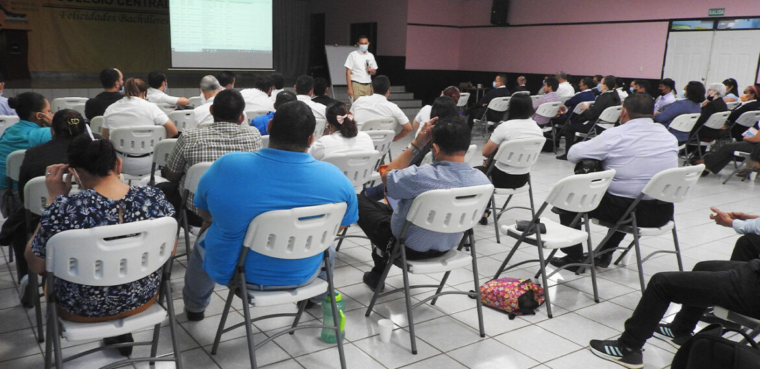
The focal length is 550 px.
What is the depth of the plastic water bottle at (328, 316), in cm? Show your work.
Endpoints: (335, 292), (333, 343)
Real span ≈ 24.9 cm
Span in the image = √((335 - 333)² + (343 - 292)²) = 51 px
Distance = focal length × real span / span in the image = 550 × 24.9 / 51 = 268.5 cm
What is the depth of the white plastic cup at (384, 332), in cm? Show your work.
Endpoints: (386, 318), (386, 342)
Real span ≈ 11.8 cm
Span in the image = 342 - 318 = 24 px
Distance = focal length × real span / span in the image = 550 × 11.8 / 24 = 270.4 cm
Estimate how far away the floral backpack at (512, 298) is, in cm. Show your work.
Endpoints: (480, 301), (544, 291)
Real span ≈ 36.4 cm
Span in the image = √((544 - 480)² + (301 - 291)²) = 65 px
Distance = focal length × real span / span in the image = 550 × 36.4 / 65 = 308.0 cm
